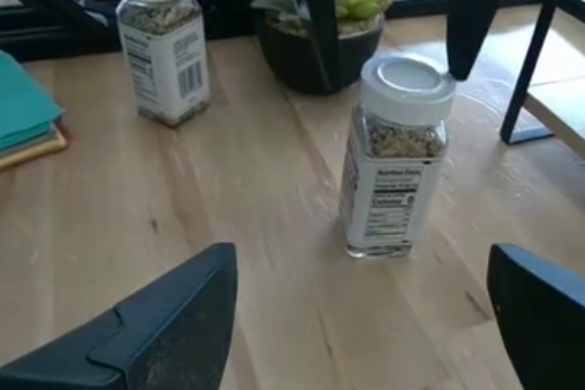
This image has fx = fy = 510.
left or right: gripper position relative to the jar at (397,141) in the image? left
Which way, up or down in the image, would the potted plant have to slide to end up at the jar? down
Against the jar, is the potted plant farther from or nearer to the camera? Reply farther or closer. farther
